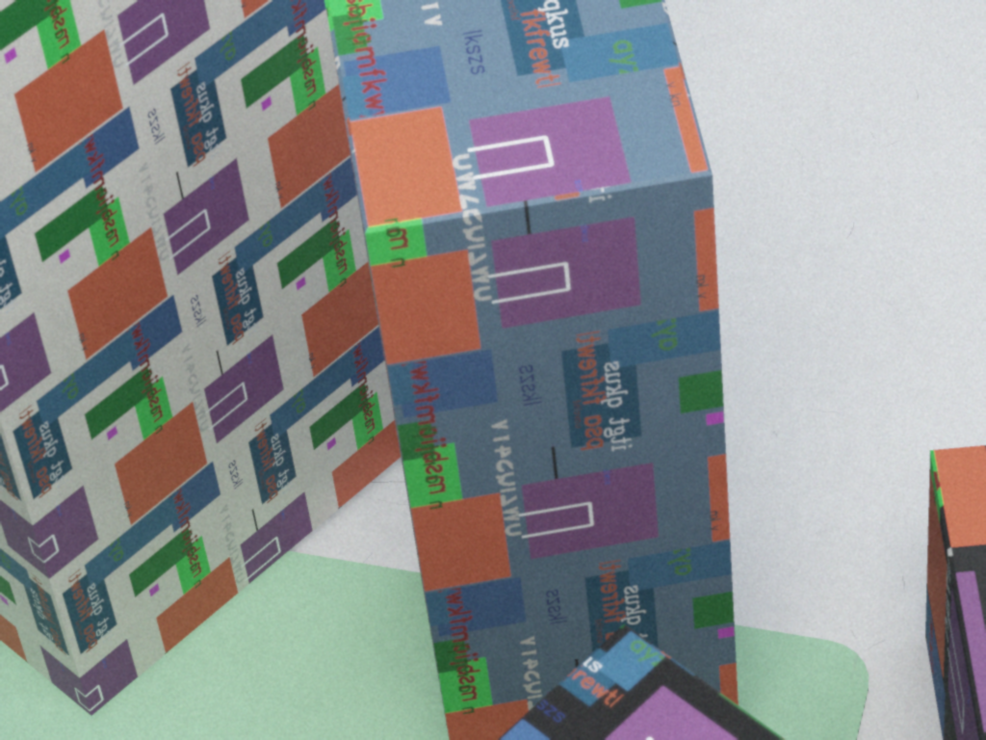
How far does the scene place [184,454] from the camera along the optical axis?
2.517 ft

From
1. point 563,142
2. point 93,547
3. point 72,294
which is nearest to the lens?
point 563,142

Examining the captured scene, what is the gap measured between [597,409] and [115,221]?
11.3 centimetres

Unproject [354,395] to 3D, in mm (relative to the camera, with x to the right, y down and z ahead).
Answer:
(-34, 6, 808)

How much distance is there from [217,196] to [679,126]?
13.2cm

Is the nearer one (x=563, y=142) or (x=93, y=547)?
(x=563, y=142)

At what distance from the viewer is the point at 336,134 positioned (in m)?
0.747

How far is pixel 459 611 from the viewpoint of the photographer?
0.719 meters

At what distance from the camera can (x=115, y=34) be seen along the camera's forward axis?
0.673 meters

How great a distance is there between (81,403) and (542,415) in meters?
0.114

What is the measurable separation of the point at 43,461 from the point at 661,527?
0.137 metres

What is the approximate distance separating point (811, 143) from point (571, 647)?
21.8 centimetres

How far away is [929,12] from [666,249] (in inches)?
12.24

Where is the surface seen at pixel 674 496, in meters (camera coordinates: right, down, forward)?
(0.038, 0.027, 0.700)

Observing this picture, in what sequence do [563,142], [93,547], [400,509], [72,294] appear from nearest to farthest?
[563,142], [72,294], [93,547], [400,509]

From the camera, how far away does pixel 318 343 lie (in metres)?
0.785

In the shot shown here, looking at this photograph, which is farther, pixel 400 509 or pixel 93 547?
pixel 400 509

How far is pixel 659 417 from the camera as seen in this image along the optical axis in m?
0.680

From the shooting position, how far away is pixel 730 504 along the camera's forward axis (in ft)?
2.698

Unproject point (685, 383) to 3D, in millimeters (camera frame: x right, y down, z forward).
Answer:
(39, 3, 673)

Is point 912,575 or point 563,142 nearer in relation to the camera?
point 563,142

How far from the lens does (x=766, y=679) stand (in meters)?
0.786

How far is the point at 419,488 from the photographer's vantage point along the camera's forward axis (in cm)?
68.5
